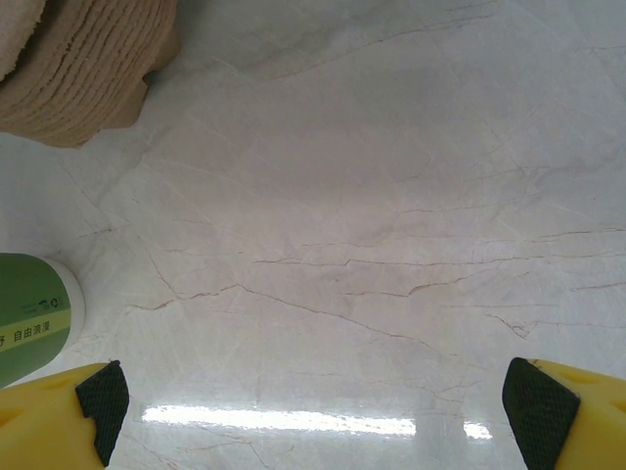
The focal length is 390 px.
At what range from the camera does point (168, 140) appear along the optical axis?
0.214 meters

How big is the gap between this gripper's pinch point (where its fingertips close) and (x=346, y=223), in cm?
11.5

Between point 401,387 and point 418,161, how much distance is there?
114mm

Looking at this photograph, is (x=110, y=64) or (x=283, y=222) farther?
(x=283, y=222)

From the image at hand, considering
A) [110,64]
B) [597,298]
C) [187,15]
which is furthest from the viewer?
[187,15]

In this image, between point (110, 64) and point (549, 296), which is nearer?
point (110, 64)

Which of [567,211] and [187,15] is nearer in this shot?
[567,211]

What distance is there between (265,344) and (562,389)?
15.4cm

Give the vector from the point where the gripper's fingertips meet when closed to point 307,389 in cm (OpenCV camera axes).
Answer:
(-0.2, 4.6, 11.0)

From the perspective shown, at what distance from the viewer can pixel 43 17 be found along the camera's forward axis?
0.121 m

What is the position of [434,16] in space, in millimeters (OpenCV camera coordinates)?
(63, -109, 189)

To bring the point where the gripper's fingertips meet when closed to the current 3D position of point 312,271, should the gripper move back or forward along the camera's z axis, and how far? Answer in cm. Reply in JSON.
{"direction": "forward", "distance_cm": 10.9}

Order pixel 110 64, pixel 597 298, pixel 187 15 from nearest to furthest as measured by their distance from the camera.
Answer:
pixel 110 64 → pixel 597 298 → pixel 187 15

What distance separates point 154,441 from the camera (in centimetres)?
21.8

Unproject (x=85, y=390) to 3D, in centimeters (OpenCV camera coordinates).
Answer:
(-4.6, 3.1, 7.8)

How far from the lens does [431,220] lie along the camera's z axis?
0.627ft

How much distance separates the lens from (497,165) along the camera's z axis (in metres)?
0.185

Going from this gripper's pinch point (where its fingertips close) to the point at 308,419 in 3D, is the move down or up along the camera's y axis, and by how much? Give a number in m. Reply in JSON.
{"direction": "down", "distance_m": 0.062}

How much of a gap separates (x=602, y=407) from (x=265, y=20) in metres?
0.213

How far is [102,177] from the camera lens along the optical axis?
0.221 metres

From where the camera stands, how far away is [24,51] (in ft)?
0.404

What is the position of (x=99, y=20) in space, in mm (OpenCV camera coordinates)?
(-74, -76, 134)

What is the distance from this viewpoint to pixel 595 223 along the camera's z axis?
17.8 cm

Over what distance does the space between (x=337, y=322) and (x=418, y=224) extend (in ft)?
0.212

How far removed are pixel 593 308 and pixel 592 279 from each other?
0.014m

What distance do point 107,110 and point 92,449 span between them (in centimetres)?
13.5

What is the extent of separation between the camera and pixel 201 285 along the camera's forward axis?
21.2 centimetres
